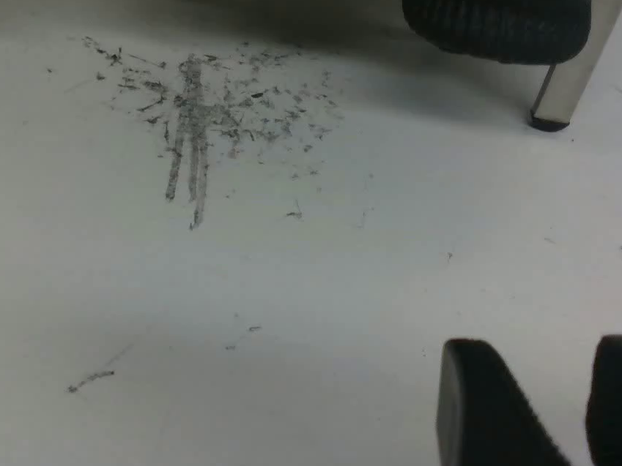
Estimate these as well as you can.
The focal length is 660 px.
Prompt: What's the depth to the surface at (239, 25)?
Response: Its depth is about 40.4 cm.

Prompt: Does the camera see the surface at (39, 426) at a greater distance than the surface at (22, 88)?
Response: No.

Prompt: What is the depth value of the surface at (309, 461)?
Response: Roughly 21.0 cm.

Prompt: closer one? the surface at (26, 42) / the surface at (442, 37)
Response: The surface at (442, 37) is closest.

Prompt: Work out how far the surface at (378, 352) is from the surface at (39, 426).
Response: Approximately 11.7 cm.

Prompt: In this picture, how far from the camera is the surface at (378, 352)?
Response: I'd estimate 24.1 cm.

